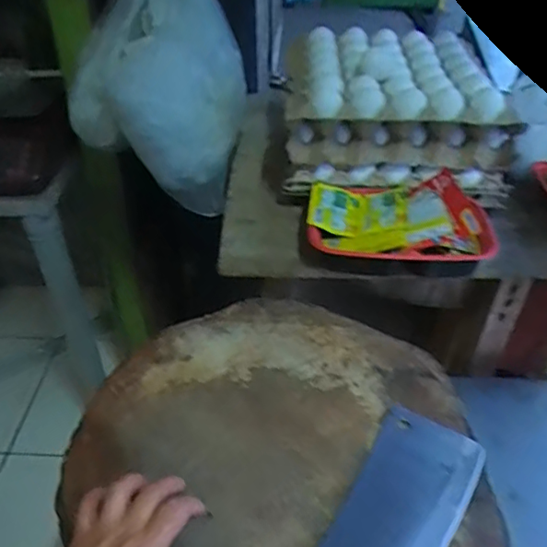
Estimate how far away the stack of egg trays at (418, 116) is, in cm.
82.1
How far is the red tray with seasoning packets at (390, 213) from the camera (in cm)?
70.5
